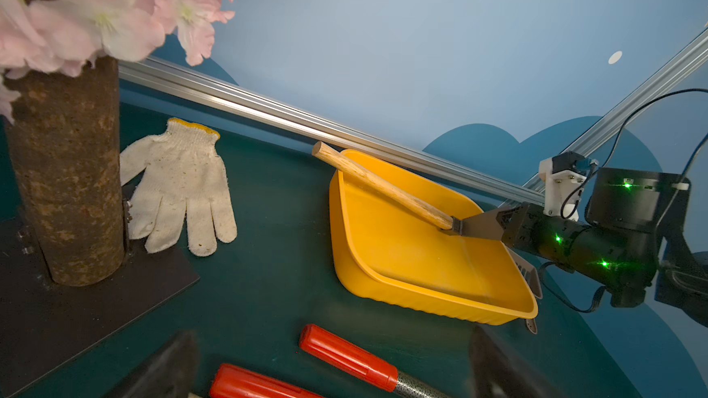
would 200mm of forward travel leave the gripper short of the black base plate @ (52, 317)
Answer in JSON.
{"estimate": false}

how far to the storage box @ (411, 293) from the fingertips
[millimetres] Answer in JSON.
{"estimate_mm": 278}

side-to-side offset of the black base plate @ (52, 317) from fingertips
[millimetres] Answer in JSON. Use signs: + is right.
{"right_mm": -223}

